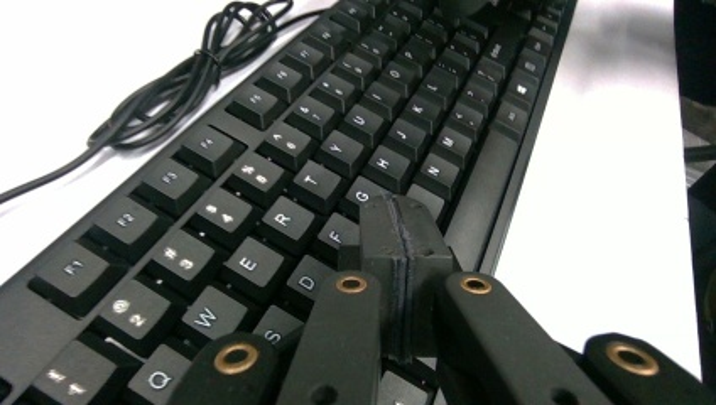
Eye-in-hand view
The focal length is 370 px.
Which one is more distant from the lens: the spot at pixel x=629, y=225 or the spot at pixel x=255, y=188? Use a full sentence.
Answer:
From the camera's viewpoint, the farther of the spot at pixel x=629, y=225 and the spot at pixel x=255, y=188 is the spot at pixel x=629, y=225.
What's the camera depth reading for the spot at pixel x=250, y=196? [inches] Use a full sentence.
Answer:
The camera is separated from the spot at pixel x=250, y=196 by 5.1 inches.
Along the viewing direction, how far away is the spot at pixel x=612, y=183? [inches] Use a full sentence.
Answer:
In camera coordinates, the spot at pixel x=612, y=183 has a depth of 7.5 inches.
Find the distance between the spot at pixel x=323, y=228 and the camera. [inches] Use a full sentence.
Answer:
The depth at the spot at pixel x=323, y=228 is 4.9 inches.
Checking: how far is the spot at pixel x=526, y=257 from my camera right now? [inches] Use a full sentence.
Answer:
Measured from the camera, the spot at pixel x=526, y=257 is 6.1 inches away.
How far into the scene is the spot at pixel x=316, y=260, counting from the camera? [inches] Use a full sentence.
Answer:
In this image, the depth of the spot at pixel x=316, y=260 is roughly 4.7 inches.
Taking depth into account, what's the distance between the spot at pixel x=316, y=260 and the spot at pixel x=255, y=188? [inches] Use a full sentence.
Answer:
The segment joining the spot at pixel x=316, y=260 and the spot at pixel x=255, y=188 has a length of 1.3 inches.
